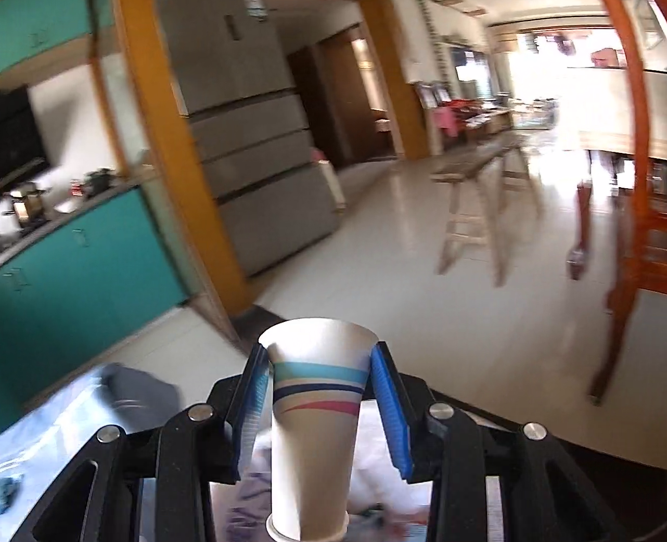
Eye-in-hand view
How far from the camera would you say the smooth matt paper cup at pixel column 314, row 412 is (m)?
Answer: 0.10
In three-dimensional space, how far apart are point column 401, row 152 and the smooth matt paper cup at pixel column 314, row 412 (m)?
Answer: 4.24
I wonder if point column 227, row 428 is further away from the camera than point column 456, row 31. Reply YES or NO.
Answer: NO
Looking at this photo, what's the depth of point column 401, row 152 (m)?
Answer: 3.93
